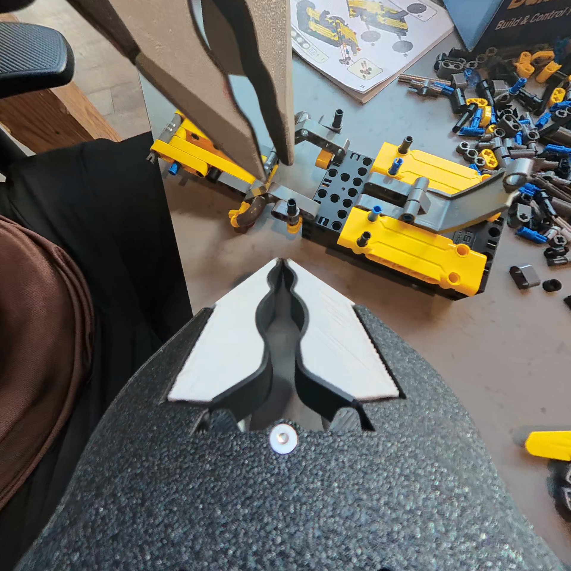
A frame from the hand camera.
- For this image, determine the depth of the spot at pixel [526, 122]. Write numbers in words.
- One hundred seventy-three millimetres
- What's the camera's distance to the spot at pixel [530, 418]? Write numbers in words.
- One hundred thirty-two millimetres
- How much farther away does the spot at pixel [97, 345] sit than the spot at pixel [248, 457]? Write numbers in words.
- One hundred ninety-nine millimetres
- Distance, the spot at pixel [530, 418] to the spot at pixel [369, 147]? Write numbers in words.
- One hundred ninety-seven millimetres
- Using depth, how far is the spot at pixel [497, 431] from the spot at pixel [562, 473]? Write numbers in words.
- Thirty-three millimetres
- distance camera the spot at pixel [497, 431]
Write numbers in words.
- One hundred thirty-one millimetres
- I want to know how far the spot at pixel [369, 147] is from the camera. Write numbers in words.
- One hundred eighty millimetres
